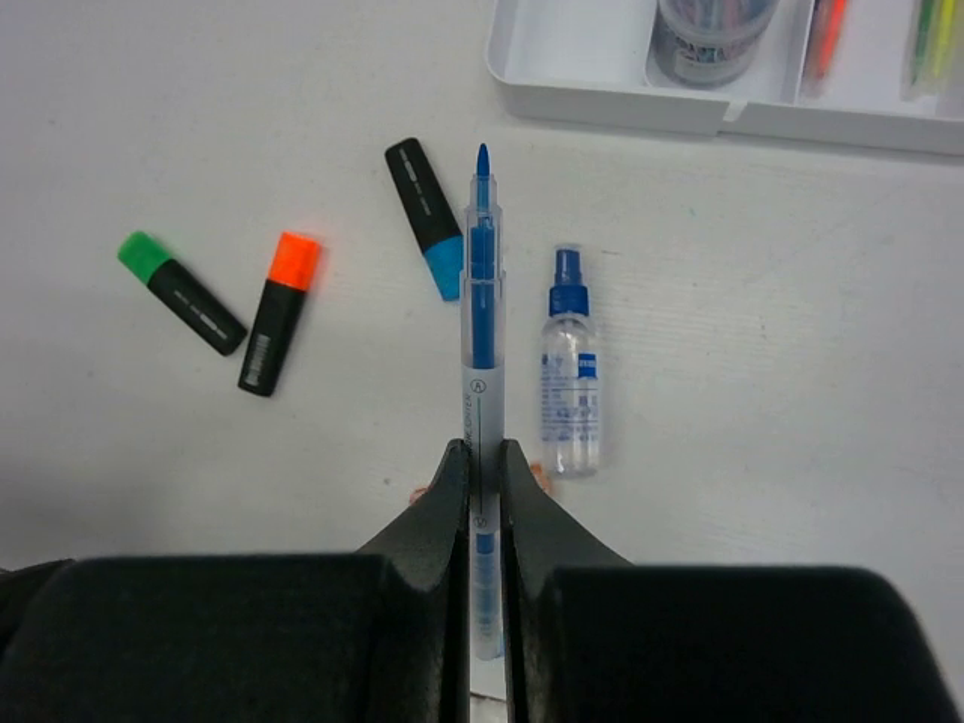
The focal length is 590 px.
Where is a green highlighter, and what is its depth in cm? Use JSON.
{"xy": [142, 252], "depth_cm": 38.9}
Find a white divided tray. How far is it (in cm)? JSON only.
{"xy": [567, 59], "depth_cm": 36.0}
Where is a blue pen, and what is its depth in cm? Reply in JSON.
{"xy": [484, 279], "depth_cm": 12.3}
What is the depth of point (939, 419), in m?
0.32
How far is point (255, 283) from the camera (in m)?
0.39
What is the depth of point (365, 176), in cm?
38.1
